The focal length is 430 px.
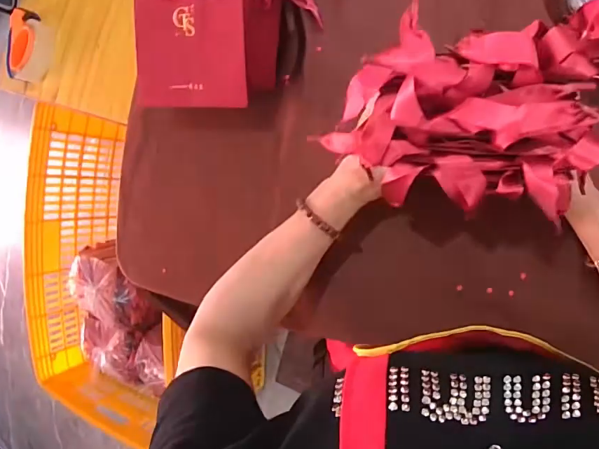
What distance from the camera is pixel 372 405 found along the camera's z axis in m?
0.223

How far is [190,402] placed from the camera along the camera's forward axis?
27.5 centimetres

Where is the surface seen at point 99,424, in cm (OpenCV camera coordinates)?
(-52.8, 47.5, 89.5)

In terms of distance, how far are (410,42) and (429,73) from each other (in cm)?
2.7

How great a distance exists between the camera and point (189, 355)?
0.371 meters

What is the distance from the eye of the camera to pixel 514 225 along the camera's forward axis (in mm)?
378

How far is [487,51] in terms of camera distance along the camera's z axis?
222 mm

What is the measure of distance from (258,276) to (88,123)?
2.731ft

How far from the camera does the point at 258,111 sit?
45.6 cm

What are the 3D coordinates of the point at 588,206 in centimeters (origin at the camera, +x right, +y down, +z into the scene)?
(24.4, -1.2, 30.9)

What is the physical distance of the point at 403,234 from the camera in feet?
1.348

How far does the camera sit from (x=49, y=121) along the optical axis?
0.860m

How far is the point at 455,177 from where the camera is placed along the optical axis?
0.268 meters

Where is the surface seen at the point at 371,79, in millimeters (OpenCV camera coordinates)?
(43, -93, 263)
